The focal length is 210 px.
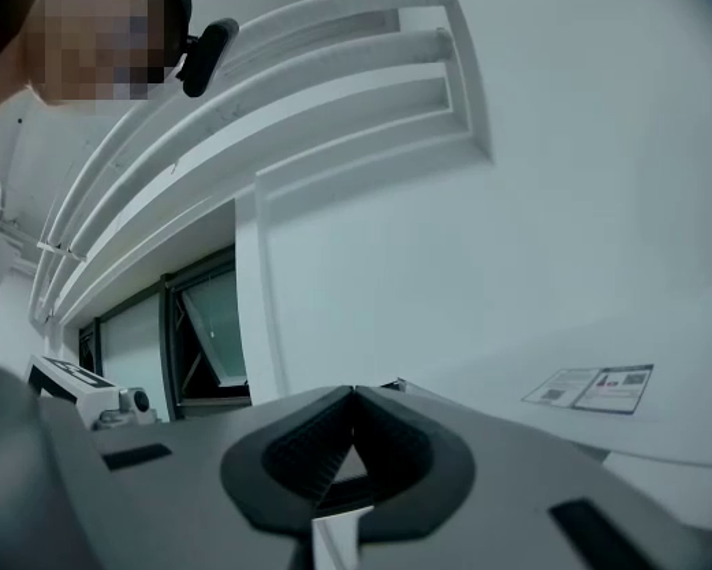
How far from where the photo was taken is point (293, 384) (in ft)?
1.878

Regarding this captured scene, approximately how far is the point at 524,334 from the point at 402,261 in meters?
0.428

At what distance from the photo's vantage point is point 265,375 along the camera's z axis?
1.804 ft

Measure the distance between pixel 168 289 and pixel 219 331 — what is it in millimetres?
438

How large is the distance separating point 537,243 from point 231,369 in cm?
163.1

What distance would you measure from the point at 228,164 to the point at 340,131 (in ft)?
1.726

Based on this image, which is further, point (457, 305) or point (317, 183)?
point (317, 183)

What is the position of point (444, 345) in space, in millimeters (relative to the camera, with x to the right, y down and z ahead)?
(248, 168, 539)

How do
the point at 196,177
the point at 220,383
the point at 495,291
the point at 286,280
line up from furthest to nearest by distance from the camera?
the point at 220,383 → the point at 196,177 → the point at 286,280 → the point at 495,291

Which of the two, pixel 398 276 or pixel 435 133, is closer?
pixel 398 276

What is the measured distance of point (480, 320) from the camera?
537 millimetres

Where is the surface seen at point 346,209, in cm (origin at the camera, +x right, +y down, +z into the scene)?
(-3.3, -26.4, 69.7)

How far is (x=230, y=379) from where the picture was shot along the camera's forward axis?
1.128 meters

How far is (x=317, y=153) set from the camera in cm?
79.0

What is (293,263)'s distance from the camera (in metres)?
0.675

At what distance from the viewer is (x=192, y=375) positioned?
3.314 feet

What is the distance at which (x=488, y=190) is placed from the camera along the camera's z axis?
0.628 m

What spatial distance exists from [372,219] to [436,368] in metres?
0.502

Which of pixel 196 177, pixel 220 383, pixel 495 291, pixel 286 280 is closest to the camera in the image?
pixel 495 291

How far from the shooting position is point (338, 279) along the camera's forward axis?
2.084 feet

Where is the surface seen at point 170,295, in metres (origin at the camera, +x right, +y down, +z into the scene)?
(-1.162, 0.070, 1.030)

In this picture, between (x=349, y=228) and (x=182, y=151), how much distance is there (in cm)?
79.9

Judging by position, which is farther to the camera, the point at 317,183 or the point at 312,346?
the point at 317,183
